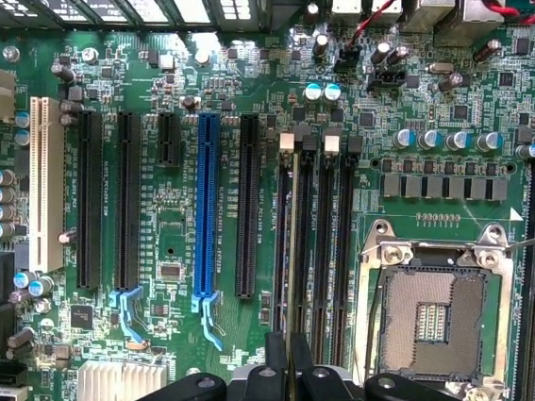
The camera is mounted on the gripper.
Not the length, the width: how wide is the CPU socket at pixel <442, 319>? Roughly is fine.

0.05 meters

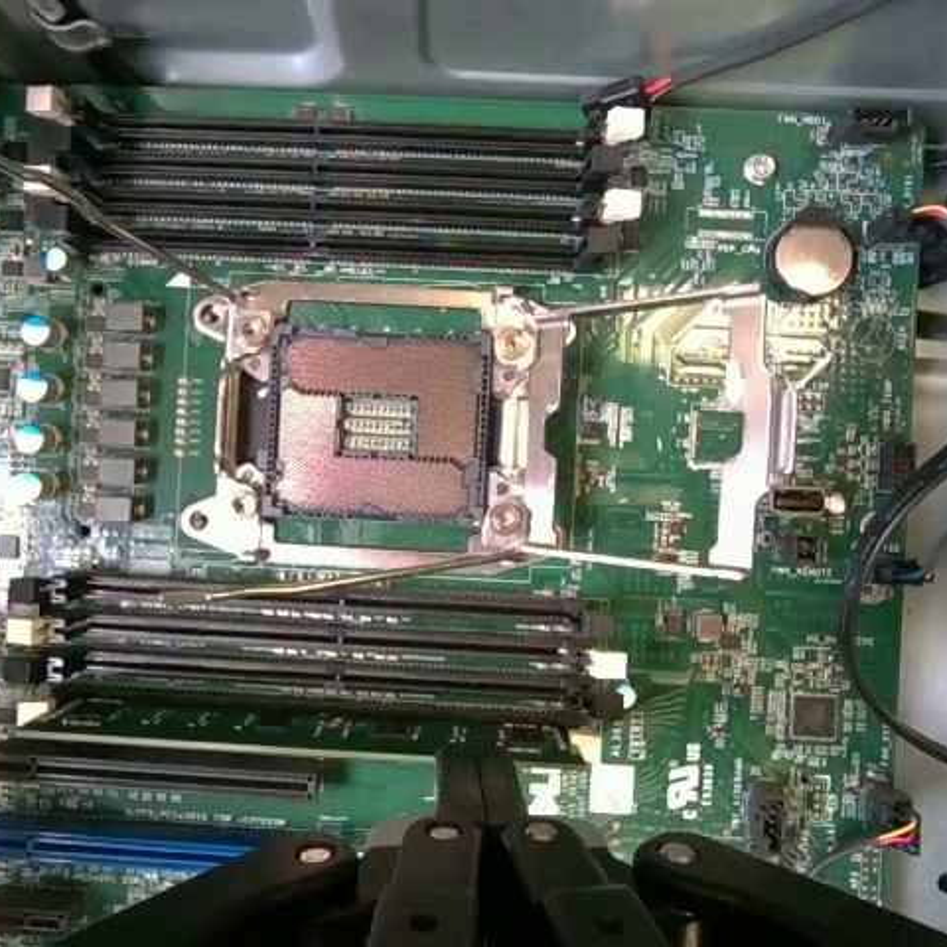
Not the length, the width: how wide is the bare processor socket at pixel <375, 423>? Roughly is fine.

0.06 meters

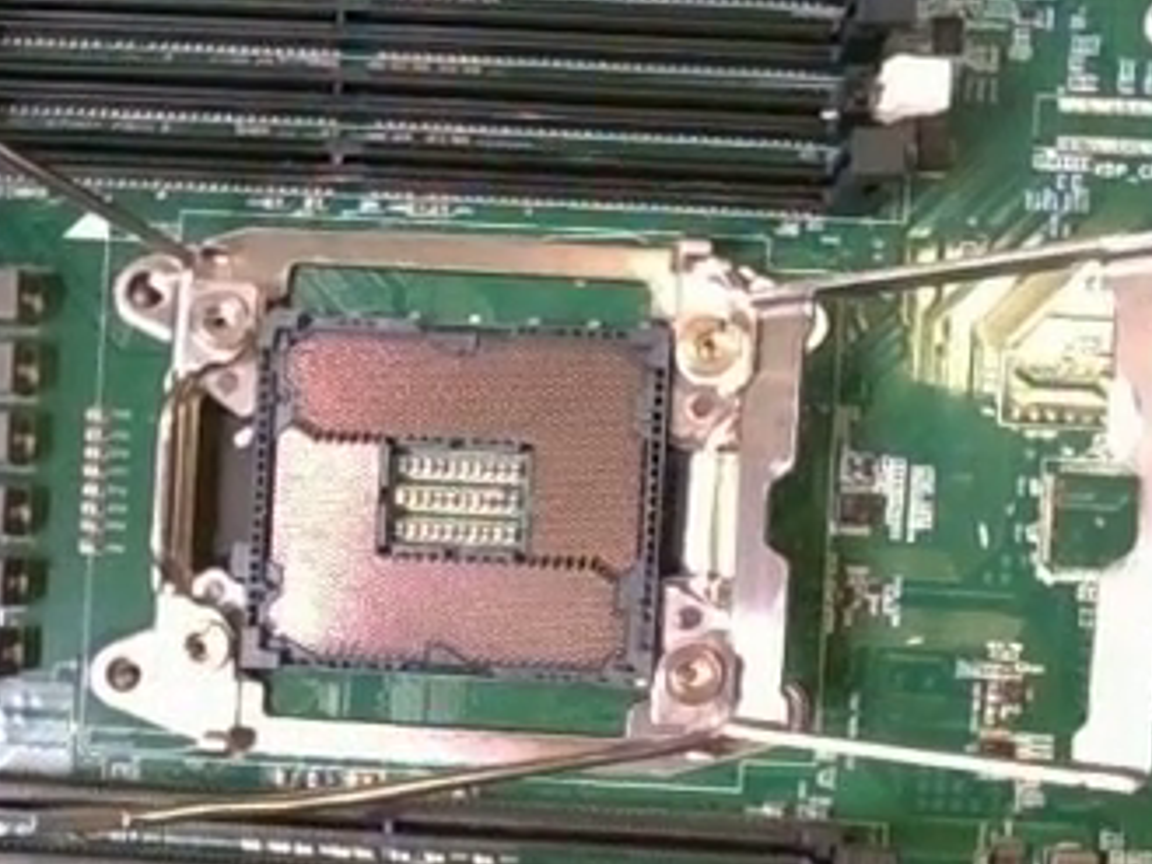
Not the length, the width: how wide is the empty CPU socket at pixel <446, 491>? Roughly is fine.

0.06 meters

